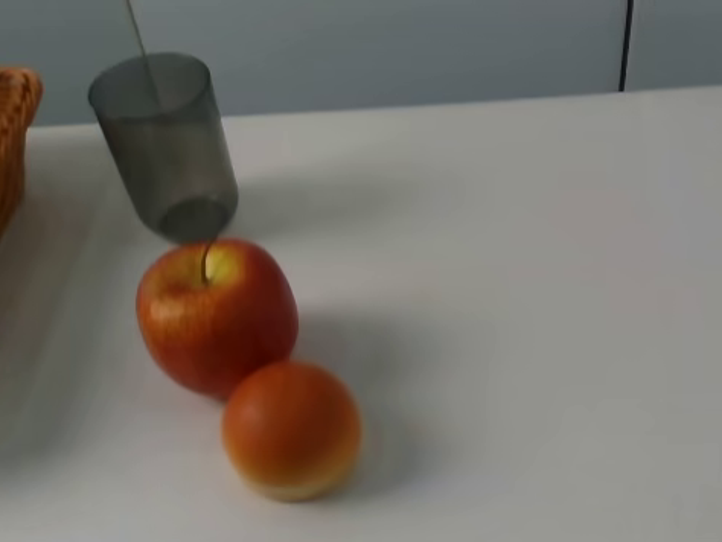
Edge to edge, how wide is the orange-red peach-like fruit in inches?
~2.5 inches
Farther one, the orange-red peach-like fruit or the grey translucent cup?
the grey translucent cup
